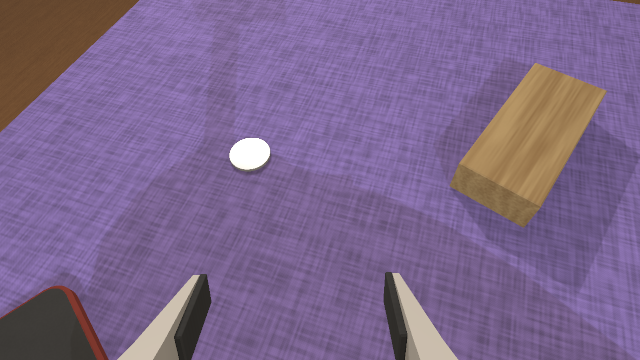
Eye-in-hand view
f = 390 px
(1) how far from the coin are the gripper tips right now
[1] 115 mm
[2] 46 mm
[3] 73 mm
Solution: 1
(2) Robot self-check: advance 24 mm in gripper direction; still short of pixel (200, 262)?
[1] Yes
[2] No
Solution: 1
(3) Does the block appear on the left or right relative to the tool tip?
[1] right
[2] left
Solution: 1
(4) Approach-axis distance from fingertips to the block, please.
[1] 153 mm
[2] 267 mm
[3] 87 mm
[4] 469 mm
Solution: 3
